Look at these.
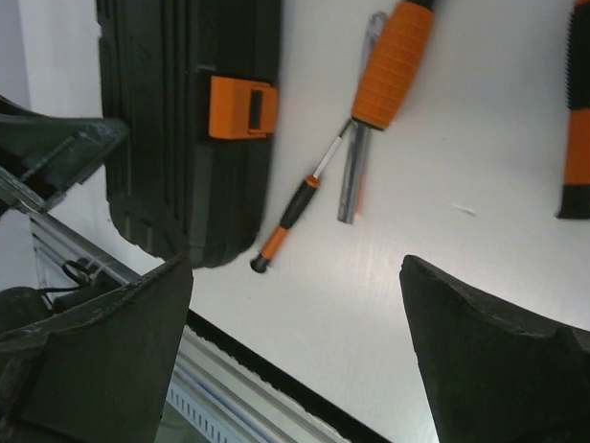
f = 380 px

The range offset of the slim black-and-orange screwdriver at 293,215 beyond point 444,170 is 6.4 cm.
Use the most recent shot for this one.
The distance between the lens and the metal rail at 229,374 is 37.7 cm.
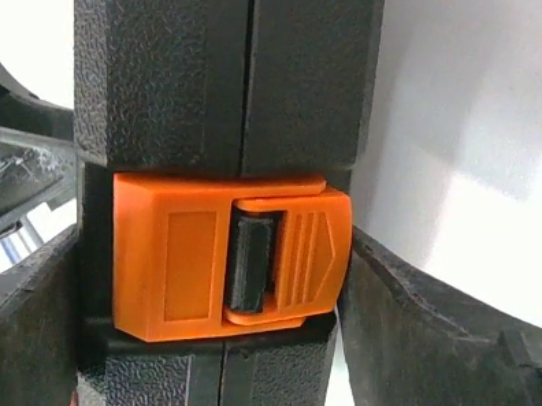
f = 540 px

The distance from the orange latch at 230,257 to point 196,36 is 4.6 cm.
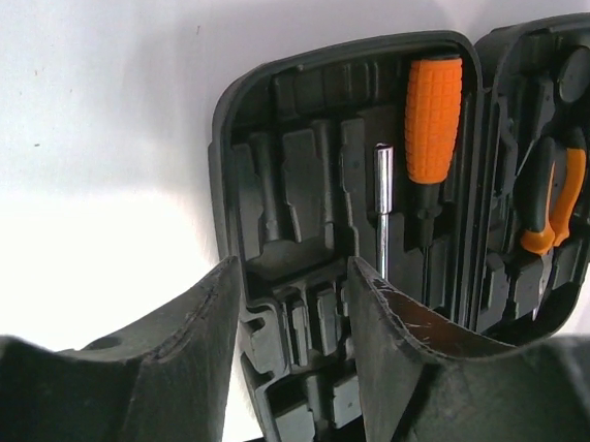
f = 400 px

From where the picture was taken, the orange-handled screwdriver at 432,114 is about 19.0 cm away.
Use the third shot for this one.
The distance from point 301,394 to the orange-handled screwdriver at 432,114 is 16.9 cm.
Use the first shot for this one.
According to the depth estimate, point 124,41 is 27.0 cm from the camera.
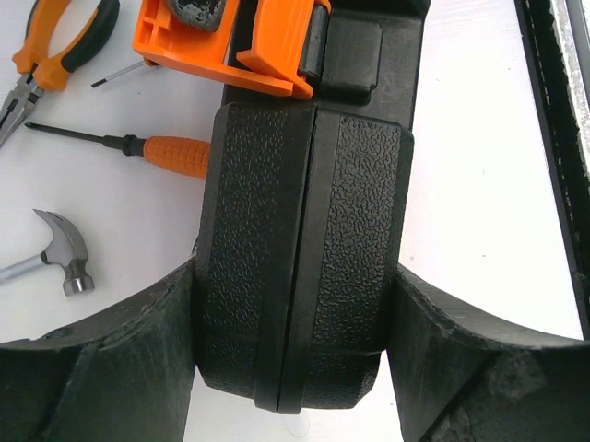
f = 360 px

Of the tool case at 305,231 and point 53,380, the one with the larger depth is the tool case at 305,231.
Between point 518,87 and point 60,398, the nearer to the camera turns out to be point 60,398.
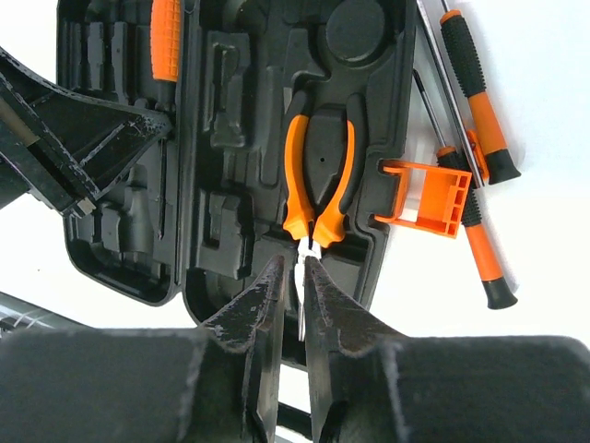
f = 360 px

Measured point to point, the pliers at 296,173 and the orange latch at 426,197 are 8.0 cm apart.
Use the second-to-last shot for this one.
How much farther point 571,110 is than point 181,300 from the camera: 14.8 cm.
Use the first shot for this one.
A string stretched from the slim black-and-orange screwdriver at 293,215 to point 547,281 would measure 15.9 cm.
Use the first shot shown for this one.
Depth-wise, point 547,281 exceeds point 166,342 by 6.7 cm.
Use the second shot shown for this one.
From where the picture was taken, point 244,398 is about 12.5 cm away.
